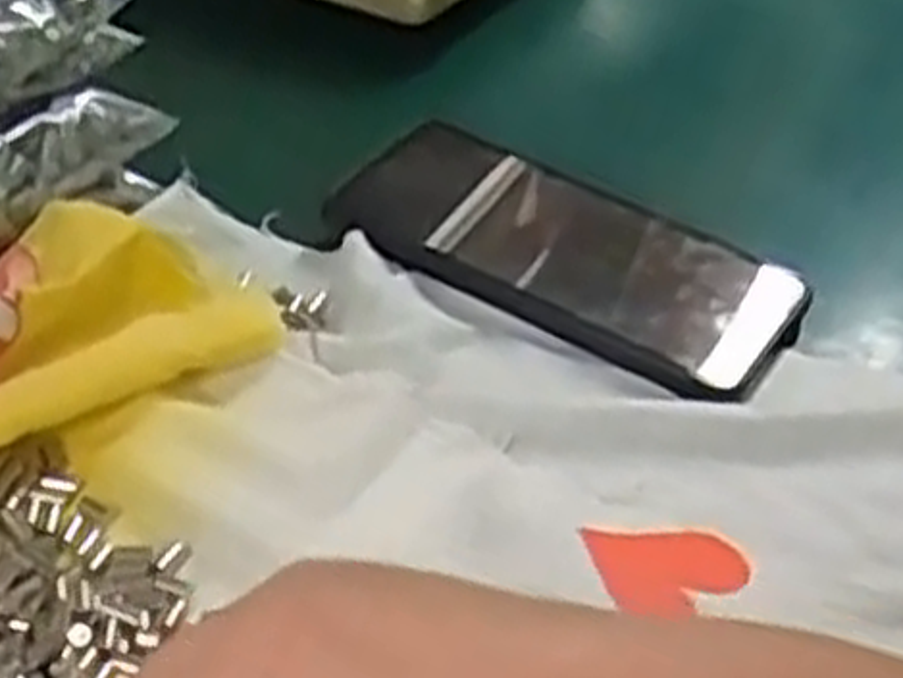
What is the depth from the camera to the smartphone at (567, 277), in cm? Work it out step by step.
Edge pixels: (357, 173), (780, 352)
Physical size parallel to the image plane ≈ 16.3 cm
Size in pixels = √((780 - 357)² + (352 - 173)²) = 459 px
Focal length ≈ 1450 px
Distance from the camera = focal length × physical size / size in pixels = 1450 × 16.3 / 459 = 51.5 cm
